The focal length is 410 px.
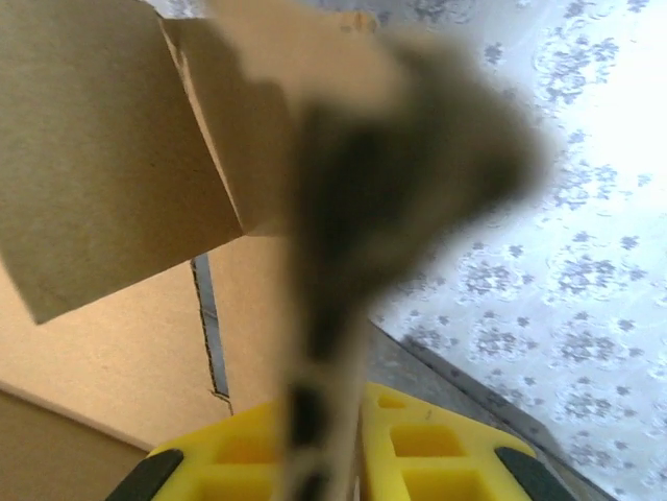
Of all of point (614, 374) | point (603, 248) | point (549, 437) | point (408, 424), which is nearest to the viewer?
point (408, 424)

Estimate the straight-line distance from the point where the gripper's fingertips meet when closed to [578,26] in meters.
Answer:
0.301

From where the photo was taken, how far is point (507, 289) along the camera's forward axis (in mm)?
406

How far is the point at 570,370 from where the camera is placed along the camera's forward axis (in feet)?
1.382

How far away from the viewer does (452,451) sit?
2.71 inches

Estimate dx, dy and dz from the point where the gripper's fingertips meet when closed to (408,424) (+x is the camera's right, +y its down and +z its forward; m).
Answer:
(0.012, -0.005, -0.022)

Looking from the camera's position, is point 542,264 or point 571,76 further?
point 542,264

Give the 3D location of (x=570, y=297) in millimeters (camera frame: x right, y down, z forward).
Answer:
(220, 44, 377)

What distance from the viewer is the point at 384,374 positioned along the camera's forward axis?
49.1 cm

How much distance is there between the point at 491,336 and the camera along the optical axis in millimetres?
449

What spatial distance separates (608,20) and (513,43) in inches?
2.23

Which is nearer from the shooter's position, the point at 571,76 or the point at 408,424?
the point at 408,424

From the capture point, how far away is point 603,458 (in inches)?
18.28

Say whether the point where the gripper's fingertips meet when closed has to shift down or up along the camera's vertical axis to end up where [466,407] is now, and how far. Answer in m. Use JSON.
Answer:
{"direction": "down", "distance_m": 0.158}

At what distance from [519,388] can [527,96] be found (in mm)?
330

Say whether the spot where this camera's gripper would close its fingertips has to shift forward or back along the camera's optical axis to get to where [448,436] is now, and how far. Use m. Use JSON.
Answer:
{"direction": "back", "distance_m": 0.023}

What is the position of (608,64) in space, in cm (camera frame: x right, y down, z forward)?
(18.4, -12.6, 27.1)

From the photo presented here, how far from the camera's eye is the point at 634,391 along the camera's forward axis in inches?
15.63

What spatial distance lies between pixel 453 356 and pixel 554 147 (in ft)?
0.909

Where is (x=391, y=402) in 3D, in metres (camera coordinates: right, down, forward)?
(0.012, 0.031, 0.084)

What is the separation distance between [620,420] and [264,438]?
1.616 feet

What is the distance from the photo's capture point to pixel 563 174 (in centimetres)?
32.3

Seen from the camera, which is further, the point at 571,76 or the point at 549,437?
the point at 549,437

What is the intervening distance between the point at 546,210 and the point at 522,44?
13.4 cm

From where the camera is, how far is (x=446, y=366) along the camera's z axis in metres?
0.512

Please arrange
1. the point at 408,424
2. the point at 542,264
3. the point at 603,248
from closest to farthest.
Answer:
the point at 408,424
the point at 603,248
the point at 542,264
